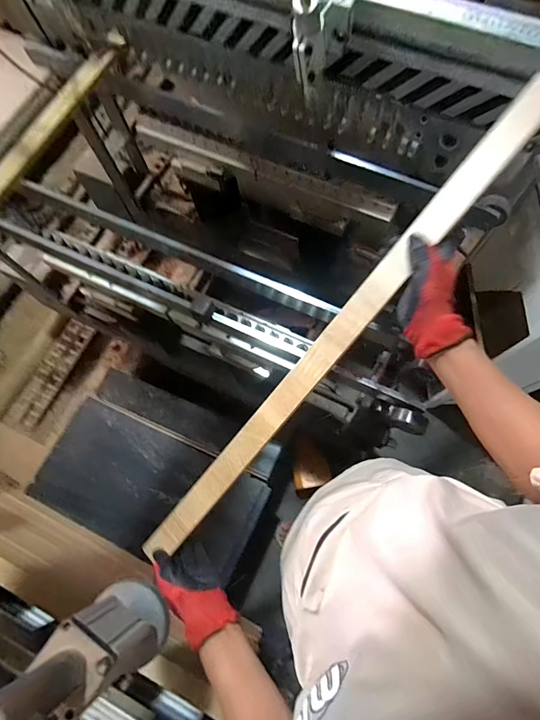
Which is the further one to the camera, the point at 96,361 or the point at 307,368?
the point at 96,361

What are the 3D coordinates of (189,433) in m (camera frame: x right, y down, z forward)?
(-0.261, 0.244, 1.236)

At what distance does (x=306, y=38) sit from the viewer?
572mm

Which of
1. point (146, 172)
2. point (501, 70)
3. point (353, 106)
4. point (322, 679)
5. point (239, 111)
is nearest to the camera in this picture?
point (322, 679)

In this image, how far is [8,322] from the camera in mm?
1636

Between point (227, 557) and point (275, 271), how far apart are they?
87.3 centimetres

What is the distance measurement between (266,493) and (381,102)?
39.41 inches

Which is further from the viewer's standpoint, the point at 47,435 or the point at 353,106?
the point at 47,435

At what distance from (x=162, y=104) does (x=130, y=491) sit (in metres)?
1.016

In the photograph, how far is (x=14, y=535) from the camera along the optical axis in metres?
0.837

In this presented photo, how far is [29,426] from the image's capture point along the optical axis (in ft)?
4.641

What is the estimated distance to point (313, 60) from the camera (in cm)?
60.6

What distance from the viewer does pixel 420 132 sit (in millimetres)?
738

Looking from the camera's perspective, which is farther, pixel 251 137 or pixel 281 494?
pixel 281 494

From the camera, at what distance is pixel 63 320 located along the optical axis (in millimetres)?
1503

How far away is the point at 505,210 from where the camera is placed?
679mm

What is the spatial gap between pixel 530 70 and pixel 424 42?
154 mm

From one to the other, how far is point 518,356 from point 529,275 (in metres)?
0.195

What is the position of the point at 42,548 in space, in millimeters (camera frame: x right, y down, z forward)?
(-499, 418, 830)

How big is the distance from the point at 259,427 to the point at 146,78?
84.5 cm

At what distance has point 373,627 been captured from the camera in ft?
0.883

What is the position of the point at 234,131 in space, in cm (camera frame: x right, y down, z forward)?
(-7.8, -51.6, 89.9)

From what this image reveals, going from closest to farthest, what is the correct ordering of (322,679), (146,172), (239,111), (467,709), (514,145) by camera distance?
(467,709), (322,679), (514,145), (239,111), (146,172)
